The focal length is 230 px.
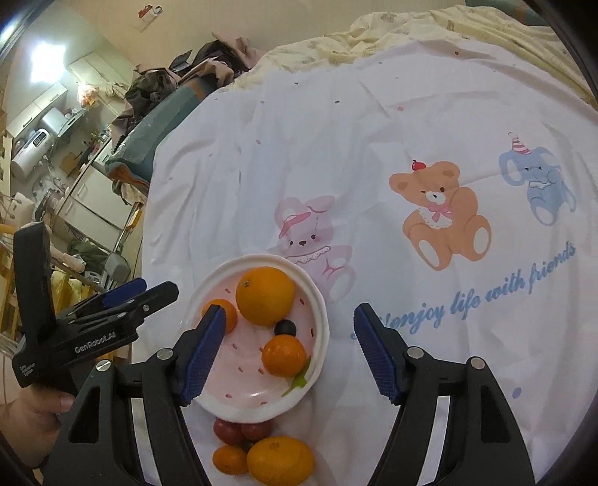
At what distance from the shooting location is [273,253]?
0.30 metres

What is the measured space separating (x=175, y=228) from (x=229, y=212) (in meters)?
0.12

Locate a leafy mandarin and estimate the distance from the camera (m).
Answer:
(284,355), 0.197 m

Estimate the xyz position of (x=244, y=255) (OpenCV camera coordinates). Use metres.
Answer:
(-0.060, 0.009, 0.305)

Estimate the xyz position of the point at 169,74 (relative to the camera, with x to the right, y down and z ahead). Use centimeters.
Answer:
(-43.8, -63.2, 57.1)

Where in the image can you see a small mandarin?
[230, 459]

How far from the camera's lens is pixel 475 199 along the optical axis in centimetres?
18.7

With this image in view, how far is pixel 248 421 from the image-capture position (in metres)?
0.18

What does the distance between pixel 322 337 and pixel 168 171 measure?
0.47m

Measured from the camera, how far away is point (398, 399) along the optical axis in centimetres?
6.1

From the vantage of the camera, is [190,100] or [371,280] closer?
[371,280]

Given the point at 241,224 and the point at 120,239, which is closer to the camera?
the point at 241,224

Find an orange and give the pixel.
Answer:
[280,461]

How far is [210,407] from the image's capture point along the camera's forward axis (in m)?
0.20

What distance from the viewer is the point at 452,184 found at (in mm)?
208

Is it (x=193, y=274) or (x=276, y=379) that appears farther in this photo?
(x=193, y=274)

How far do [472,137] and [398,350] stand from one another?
0.31 meters

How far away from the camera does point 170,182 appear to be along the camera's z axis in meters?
0.44

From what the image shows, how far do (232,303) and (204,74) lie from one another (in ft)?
2.76

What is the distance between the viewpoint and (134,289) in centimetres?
21.5

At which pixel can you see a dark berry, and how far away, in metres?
(286, 328), 0.232 metres
